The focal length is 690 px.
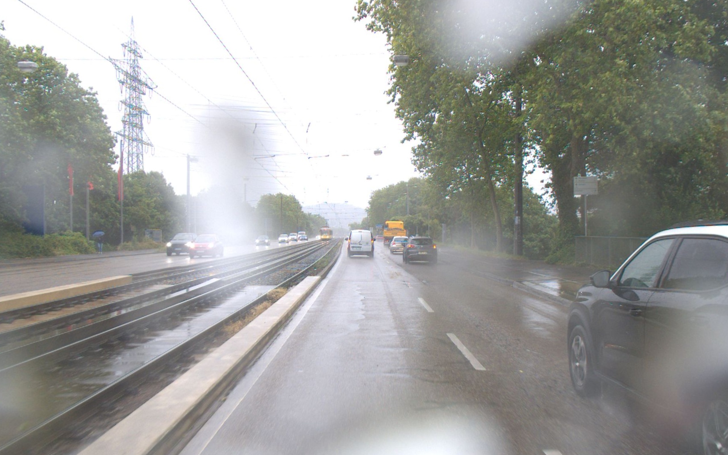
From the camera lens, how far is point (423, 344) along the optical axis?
958cm

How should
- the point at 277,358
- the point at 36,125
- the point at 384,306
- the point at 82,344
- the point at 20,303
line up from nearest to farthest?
the point at 277,358, the point at 82,344, the point at 384,306, the point at 20,303, the point at 36,125

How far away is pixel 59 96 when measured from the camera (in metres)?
44.6

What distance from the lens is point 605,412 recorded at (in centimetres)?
600

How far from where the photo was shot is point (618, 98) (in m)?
21.5

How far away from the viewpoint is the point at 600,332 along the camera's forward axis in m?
6.26

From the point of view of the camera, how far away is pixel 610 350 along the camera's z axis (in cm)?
621

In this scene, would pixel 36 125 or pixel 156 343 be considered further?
pixel 36 125

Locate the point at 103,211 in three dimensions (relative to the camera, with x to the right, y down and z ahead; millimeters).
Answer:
(-25440, -1437, 68136)

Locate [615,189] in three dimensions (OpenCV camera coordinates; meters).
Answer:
(10.19, -1.47, 27.63)

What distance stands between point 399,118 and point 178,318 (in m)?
24.6

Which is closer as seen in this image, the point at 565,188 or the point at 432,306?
the point at 432,306

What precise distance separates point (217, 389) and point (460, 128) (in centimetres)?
3616

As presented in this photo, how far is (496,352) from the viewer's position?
915 centimetres

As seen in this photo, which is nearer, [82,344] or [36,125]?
[82,344]

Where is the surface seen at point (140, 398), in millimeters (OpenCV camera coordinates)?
(-2268, 1655, 7036)

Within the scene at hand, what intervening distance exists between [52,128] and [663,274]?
43.8 m

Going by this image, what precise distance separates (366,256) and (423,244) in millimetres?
9036

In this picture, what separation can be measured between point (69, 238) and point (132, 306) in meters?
43.4

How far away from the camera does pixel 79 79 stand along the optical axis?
153ft

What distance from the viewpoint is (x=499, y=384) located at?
698 cm

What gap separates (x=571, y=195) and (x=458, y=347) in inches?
930

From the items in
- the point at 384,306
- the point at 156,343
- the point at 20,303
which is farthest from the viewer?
the point at 20,303
